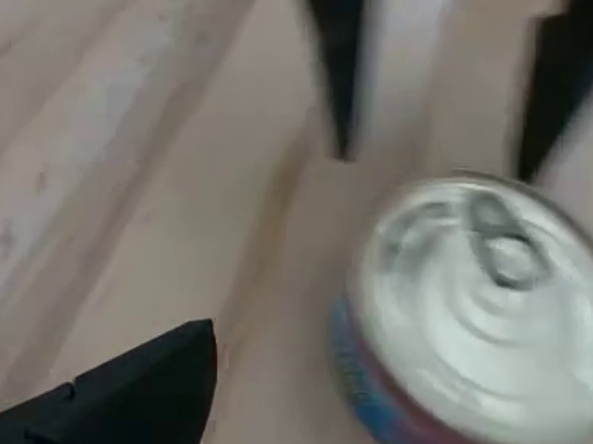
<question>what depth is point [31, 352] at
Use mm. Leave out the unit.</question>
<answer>146</answer>
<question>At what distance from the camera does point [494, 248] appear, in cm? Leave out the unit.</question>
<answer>14.2</answer>
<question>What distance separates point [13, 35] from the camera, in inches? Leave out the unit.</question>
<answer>8.3</answer>
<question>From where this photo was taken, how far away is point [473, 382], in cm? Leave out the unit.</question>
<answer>11.8</answer>
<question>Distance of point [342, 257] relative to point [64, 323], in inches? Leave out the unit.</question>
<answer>3.5</answer>
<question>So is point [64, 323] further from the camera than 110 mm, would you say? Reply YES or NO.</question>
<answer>YES.</answer>
